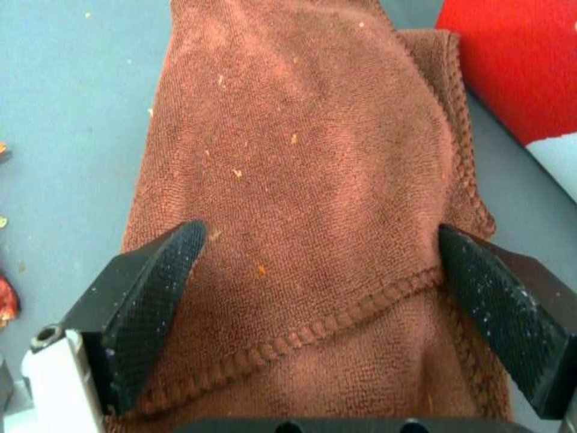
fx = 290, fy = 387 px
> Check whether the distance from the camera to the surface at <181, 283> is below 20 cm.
Yep
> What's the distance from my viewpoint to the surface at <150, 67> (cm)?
17.7 cm
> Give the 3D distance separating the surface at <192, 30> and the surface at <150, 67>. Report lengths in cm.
3.8 cm
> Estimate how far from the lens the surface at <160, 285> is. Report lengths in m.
0.093 m
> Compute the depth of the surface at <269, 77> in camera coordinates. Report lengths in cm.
14.4 cm
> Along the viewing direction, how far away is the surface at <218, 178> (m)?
0.126 m
